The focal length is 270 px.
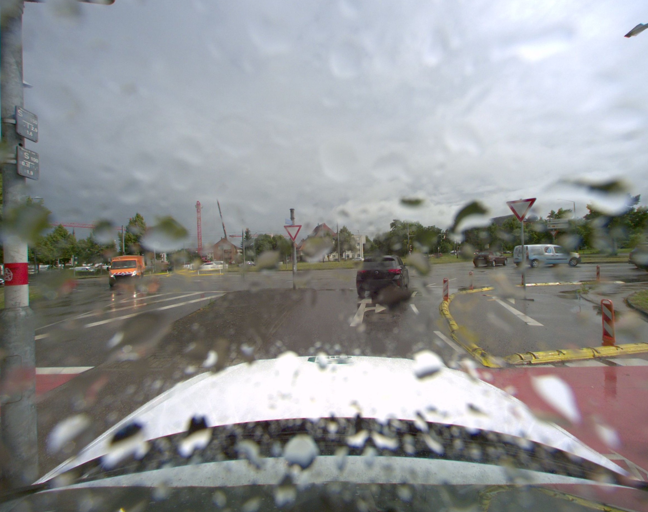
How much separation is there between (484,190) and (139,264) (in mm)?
27972

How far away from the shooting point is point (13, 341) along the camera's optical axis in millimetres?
6286

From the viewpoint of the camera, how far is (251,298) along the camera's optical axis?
31.9 ft

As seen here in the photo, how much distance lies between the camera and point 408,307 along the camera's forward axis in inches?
345

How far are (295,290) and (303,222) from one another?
10.1 feet

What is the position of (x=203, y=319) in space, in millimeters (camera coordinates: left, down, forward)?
(2918, 1521, 6553)

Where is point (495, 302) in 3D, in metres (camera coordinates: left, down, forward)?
(-5.17, 1.38, 8.09)

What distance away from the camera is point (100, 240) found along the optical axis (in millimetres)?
68460

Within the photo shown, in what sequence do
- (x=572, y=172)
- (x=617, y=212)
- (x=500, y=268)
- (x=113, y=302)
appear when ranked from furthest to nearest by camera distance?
1. (x=617, y=212)
2. (x=113, y=302)
3. (x=500, y=268)
4. (x=572, y=172)

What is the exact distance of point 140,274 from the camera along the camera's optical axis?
2302 cm

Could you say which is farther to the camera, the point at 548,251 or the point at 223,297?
the point at 548,251

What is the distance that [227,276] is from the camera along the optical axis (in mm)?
26820

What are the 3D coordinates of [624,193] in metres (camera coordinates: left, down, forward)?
(-44.69, -9.21, 39.69)

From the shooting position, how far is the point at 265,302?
8811mm

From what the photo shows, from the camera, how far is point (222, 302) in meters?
9.14

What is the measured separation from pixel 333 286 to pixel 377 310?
1.78m

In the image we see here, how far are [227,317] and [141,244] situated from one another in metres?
73.9

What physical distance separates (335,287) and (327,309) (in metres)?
2.10

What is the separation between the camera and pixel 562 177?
26.4ft

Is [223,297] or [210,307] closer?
[210,307]

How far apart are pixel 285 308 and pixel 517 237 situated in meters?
68.3

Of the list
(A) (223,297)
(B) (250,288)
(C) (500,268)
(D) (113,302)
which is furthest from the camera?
(D) (113,302)

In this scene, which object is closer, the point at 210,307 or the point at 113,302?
the point at 210,307
